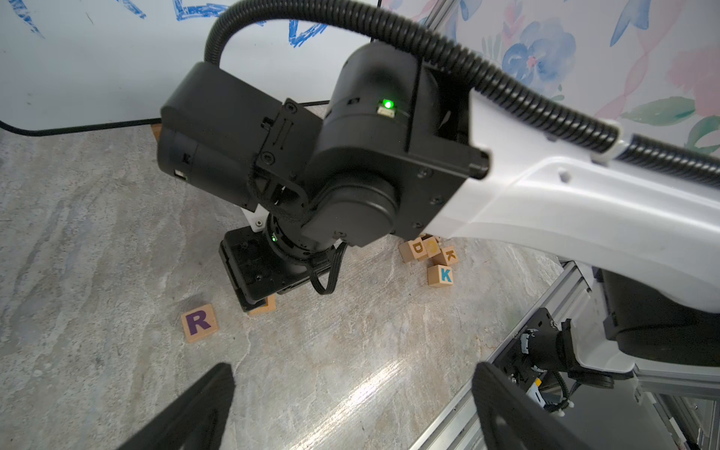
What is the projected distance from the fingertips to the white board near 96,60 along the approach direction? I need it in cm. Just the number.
21.1
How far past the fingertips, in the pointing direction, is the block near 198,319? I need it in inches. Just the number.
5.3
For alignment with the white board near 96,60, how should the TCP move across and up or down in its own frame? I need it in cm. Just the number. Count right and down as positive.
[-23.8, -11.4]
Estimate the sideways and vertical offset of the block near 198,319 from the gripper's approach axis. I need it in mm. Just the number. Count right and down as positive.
[-164, 112]
